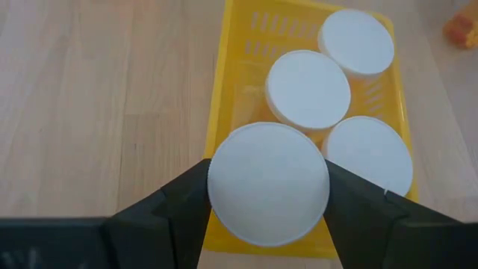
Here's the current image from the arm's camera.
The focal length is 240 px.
**Question:** Find the true width of the white cap at pixel (267,175).
Options: 1.1in | 0.7in | 1.8in | 2.7in
**Answer:** 1.8in

**Question:** From the camera, how far is the basket?
Options: 6.7in | 3.7in | 12.2in
**Answer:** 6.7in

**Question:** the depth at the white cap at pixel (267,175)?
Options: 3.5in | 13.6in | 6.9in
**Answer:** 3.5in

